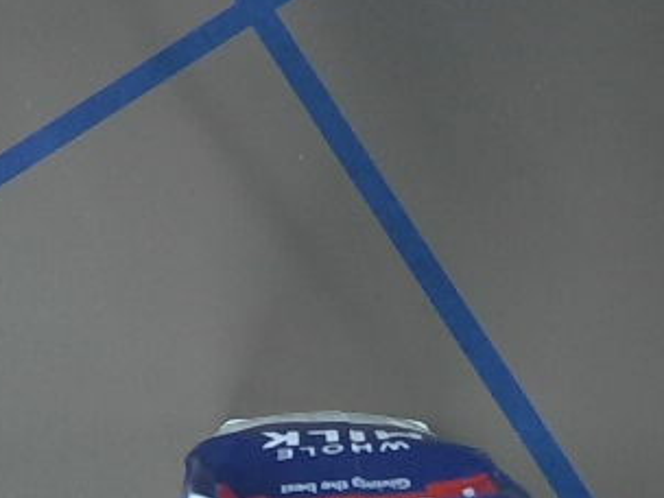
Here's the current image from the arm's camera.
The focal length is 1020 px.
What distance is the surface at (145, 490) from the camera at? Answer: 35.5 cm
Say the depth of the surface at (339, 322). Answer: 36.6 cm
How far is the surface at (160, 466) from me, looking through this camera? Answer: 35.6 cm
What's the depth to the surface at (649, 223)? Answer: 37.5 cm
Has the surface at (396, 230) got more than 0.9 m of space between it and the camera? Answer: no
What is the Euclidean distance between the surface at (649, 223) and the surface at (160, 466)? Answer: 19.5 cm
